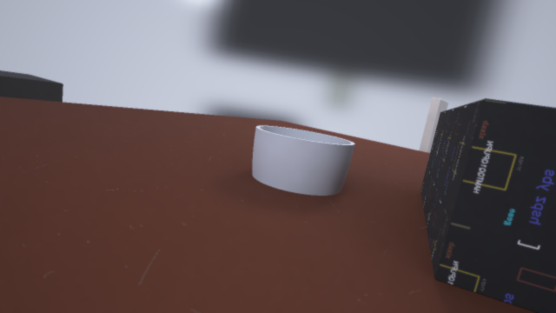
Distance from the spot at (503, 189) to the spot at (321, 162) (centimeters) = 16
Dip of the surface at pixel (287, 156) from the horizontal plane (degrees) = 88
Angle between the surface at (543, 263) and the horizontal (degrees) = 90
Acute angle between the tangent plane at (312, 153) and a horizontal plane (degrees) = 89
